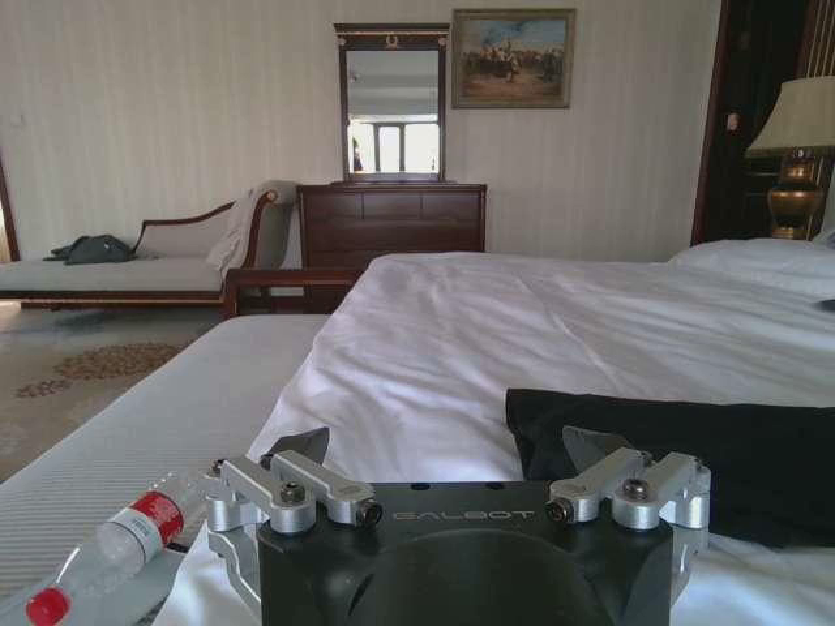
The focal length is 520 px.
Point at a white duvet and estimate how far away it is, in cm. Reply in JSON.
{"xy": [407, 372], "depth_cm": 66.3}
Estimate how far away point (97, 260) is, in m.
3.304
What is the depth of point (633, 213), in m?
3.665
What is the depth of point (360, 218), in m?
3.191
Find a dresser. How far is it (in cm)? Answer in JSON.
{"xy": [355, 222], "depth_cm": 319.6}
